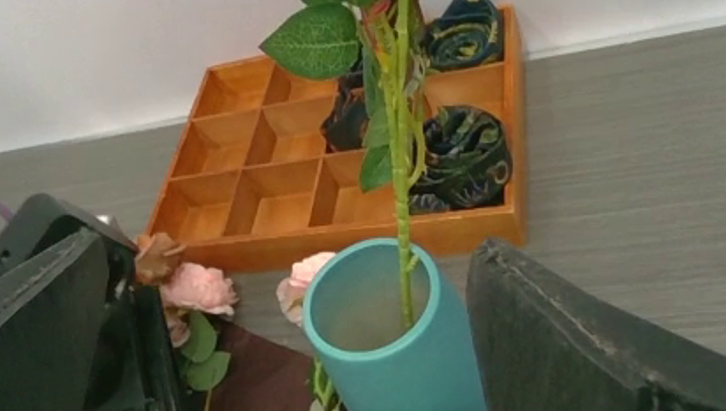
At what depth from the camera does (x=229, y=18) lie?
2.612ft

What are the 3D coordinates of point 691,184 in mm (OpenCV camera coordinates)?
(251, -17, 609)

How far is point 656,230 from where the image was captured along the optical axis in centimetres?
59.4

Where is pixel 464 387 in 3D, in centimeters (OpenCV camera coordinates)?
(4.8, 8.8, 38.1)

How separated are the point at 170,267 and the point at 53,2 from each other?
37.1 centimetres

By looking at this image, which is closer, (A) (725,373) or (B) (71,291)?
(A) (725,373)

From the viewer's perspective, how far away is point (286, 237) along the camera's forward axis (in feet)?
2.164

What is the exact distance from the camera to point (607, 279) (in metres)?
0.581

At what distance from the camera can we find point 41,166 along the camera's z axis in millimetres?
937

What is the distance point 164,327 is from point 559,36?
1.551 ft

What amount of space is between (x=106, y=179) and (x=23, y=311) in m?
0.810

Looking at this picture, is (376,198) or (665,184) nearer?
(665,184)

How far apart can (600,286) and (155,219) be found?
40.0cm

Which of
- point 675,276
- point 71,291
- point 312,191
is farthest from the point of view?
point 312,191

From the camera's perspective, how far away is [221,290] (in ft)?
2.134

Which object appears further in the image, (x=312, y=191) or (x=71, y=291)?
(x=312, y=191)

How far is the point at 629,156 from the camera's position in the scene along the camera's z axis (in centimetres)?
64.7

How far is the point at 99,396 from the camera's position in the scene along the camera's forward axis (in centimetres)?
48.4

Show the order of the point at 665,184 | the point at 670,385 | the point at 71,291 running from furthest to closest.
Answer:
the point at 665,184
the point at 71,291
the point at 670,385

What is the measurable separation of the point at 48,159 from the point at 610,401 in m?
0.957

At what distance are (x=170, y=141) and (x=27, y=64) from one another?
204 millimetres

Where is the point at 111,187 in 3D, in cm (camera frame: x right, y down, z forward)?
(-29.0, -2.0, 85.7)

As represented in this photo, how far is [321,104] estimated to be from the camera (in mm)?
760
